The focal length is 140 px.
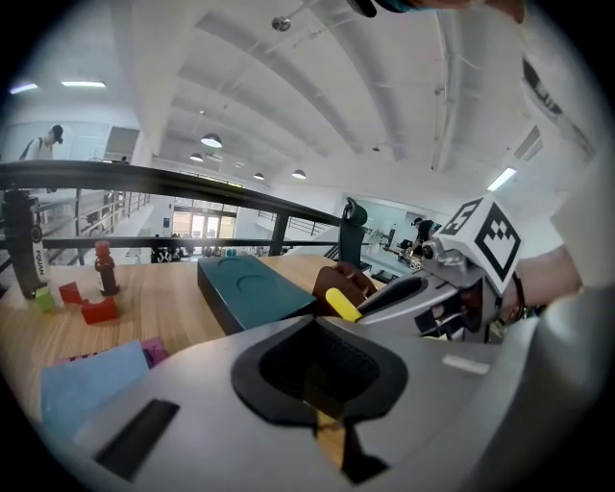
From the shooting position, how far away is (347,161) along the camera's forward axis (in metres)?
4.927

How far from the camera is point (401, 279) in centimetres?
17.5

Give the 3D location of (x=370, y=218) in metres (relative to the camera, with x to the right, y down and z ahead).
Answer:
(2.265, -0.972, 5.117)

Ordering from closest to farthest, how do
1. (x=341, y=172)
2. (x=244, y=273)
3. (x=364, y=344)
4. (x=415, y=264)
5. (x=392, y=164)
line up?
1. (x=364, y=344)
2. (x=244, y=273)
3. (x=415, y=264)
4. (x=392, y=164)
5. (x=341, y=172)

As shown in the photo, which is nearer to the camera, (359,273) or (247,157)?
(359,273)

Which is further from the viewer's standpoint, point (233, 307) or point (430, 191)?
point (430, 191)

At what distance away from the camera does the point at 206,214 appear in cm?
608.5

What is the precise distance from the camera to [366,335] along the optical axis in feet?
0.233

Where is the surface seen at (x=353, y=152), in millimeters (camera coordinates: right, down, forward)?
(1565, -3317, 4578)

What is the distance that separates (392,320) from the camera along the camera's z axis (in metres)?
0.113

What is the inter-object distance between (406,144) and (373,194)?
187.4cm

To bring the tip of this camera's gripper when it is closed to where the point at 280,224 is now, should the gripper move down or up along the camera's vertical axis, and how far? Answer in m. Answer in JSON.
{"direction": "up", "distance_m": 0.163}

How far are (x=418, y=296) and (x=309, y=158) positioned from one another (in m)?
6.899

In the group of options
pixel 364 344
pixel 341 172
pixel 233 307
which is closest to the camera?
pixel 364 344

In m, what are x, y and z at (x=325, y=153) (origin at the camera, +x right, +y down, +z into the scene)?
(0.628, -3.631, 5.185)

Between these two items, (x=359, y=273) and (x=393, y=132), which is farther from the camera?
(x=393, y=132)

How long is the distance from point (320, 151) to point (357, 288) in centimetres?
600.2

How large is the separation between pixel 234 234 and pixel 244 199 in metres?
7.177

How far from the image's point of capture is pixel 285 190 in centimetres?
672.0

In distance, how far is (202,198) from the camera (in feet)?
1.445

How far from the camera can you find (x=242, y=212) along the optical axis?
6908 millimetres

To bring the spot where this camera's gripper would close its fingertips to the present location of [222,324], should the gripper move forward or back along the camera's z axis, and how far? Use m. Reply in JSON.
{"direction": "forward", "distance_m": 0.098}

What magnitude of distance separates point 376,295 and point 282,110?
5.010 metres

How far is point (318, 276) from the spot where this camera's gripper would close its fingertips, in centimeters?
20.7

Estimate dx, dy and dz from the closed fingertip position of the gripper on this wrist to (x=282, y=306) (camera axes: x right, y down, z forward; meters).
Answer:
(-0.053, 0.048, 0.116)

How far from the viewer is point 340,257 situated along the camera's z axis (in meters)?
0.853

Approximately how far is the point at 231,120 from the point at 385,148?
4.923 m
